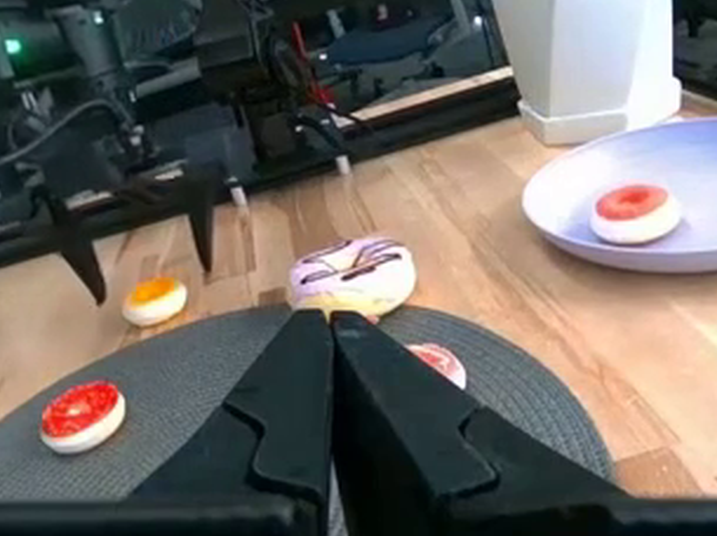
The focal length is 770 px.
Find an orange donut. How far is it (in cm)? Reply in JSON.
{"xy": [156, 295], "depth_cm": 56.7}
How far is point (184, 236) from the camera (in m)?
0.713
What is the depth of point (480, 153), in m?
0.686
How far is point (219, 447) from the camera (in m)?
0.066
